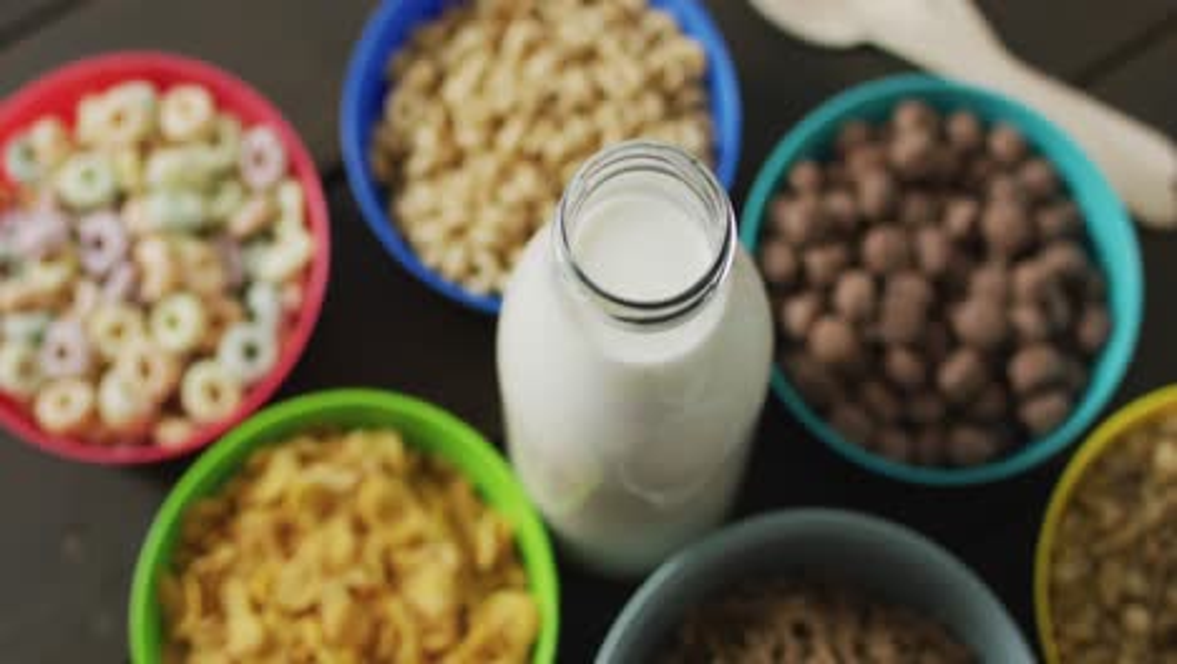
Operator: I need the width of the glass milk bottle @ [635, 358].
(A) 6.8cm
(B) 14.4cm
Robot: (A) 6.8cm
Operator: Need depth of the bottle neck @ [645, 235] from the camera.
(A) 21.0cm
(B) 53.3cm
(C) 33.4cm
Robot: (B) 53.3cm
Operator: Who's closer to the camera, the glass milk bottle @ [635, 358] or the blue bowl @ [1097, 227]?
(A) the blue bowl
(B) the glass milk bottle
Robot: (B) the glass milk bottle
Operator: Before I pick it up, is the bottle neck @ [645, 235] wider than 5.9cm?
(A) Yes
(B) No
Robot: (B) No
Operator: Planning a pinch grasp: is the blue bowl @ [1097, 227] narrower than the 17cm finger gap?
(A) No
(B) Yes
Robot: (B) Yes
